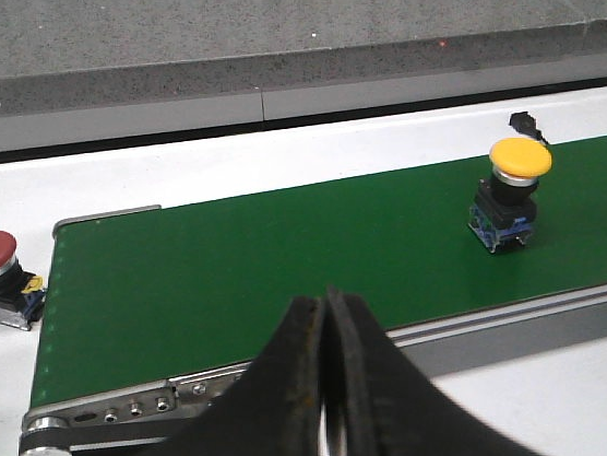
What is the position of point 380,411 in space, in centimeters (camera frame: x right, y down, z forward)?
(1.0, 2.3, 6.9)

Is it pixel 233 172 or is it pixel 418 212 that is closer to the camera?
pixel 418 212

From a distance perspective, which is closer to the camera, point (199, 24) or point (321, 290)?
point (321, 290)

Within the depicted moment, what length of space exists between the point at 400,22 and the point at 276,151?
19.8 cm

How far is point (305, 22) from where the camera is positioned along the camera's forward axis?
0.587 m

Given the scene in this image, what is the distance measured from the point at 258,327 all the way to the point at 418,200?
165 millimetres

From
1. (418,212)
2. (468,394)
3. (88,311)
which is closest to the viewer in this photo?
(88,311)

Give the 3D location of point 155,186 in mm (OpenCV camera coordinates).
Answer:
(-148, -42, 543)

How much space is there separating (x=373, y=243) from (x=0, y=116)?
40.0cm

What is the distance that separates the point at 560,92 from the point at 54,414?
64.4cm

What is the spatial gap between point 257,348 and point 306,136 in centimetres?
32.4

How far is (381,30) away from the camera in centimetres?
57.1

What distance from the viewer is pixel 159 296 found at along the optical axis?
0.360 m

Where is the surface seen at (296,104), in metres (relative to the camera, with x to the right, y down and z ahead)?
(-0.008, -0.139, 0.598)

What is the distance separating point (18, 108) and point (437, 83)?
0.447 m

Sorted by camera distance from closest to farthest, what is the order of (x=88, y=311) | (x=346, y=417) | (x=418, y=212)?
1. (x=346, y=417)
2. (x=88, y=311)
3. (x=418, y=212)

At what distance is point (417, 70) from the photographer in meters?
0.585

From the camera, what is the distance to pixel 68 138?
575 mm

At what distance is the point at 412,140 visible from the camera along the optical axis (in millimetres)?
590

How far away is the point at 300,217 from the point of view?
0.410 metres

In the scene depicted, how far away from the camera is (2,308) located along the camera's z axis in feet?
1.349

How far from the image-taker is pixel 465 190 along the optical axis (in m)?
0.424

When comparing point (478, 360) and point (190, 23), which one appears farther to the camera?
point (190, 23)
